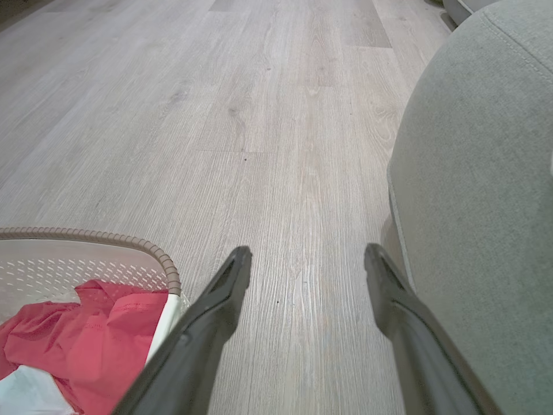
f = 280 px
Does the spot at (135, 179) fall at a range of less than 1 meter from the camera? Yes
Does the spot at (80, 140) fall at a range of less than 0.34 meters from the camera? No
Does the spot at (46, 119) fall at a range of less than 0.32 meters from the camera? No
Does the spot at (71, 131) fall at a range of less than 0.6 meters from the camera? No
